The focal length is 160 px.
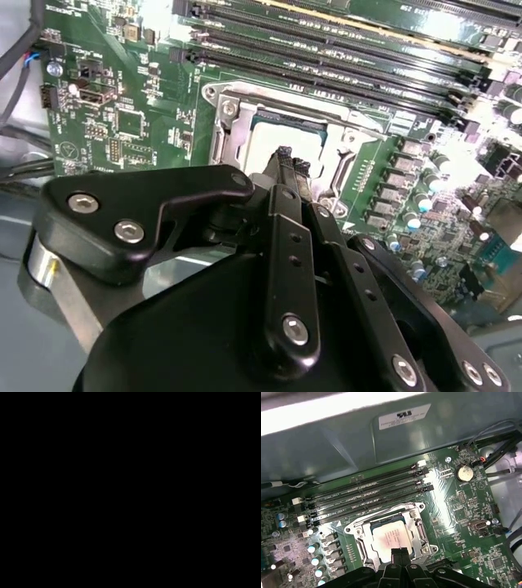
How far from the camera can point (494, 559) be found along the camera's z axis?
20.7 centimetres

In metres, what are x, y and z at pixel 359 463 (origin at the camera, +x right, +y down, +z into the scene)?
(-0.032, -0.029, 0.168)

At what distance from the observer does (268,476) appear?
0.129 metres

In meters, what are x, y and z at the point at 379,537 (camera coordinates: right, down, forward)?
(-0.014, 0.054, 0.190)

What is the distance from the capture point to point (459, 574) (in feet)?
0.336

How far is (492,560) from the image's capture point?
207 mm

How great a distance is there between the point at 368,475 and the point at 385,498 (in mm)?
35

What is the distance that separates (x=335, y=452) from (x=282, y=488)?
0.090 m

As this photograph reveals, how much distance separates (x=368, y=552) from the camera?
0.625ft

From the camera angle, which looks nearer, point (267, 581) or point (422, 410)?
point (422, 410)

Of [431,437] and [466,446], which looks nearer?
[431,437]

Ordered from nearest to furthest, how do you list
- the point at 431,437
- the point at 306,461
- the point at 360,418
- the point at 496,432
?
1. the point at 360,418
2. the point at 306,461
3. the point at 431,437
4. the point at 496,432

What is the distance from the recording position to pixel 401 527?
192 mm

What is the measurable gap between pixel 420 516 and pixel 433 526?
0.80 inches

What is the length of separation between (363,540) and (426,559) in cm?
8.2

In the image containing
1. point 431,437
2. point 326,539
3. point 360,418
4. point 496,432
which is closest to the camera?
point 360,418

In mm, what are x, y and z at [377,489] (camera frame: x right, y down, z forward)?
(-17, -3, 199)

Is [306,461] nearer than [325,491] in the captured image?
Yes

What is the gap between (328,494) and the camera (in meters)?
0.194

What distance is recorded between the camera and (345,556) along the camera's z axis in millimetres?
194

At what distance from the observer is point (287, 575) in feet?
0.607

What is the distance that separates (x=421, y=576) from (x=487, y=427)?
0.545 feet

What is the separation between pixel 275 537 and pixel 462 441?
0.847 ft
